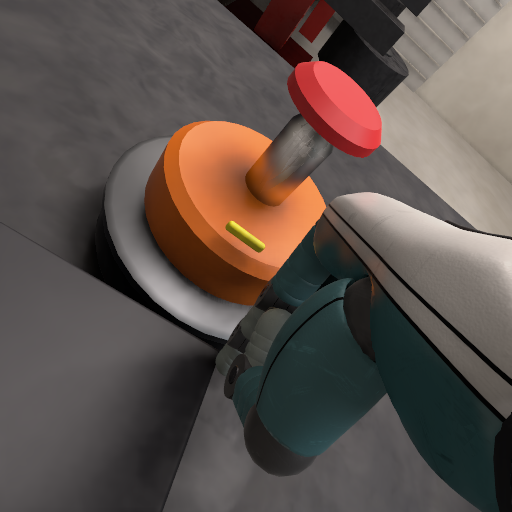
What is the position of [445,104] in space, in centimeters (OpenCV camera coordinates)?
(228.6, -182.8, 459.7)

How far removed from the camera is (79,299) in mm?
163

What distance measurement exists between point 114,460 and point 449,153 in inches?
182.25

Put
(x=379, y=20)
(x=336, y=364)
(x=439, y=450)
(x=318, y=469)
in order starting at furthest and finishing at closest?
1. (x=379, y=20)
2. (x=318, y=469)
3. (x=336, y=364)
4. (x=439, y=450)

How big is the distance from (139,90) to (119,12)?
4.63 inches

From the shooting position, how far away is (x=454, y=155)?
13.630 feet

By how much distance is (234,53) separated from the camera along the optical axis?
0.501 metres

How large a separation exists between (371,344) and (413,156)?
3.668 m

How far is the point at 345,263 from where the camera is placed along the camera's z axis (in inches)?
4.14

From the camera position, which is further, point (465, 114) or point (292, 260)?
point (465, 114)

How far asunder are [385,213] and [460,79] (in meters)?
5.268

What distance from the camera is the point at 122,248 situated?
20.5 cm

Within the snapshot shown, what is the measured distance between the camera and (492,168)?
486.4 centimetres

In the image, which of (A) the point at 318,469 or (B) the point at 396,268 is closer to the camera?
(B) the point at 396,268

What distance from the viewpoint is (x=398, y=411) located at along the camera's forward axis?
0.242 feet

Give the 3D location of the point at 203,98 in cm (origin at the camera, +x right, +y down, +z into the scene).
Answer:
(-5.6, -16.8, 40.6)

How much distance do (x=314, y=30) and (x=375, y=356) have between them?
3454 mm

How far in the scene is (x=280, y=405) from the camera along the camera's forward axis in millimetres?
96

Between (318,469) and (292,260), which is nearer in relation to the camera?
(292,260)

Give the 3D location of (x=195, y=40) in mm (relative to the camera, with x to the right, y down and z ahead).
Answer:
(-73, -260, 460)

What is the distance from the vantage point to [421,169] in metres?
3.311

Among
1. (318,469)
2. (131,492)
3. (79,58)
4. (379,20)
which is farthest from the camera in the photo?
(379,20)
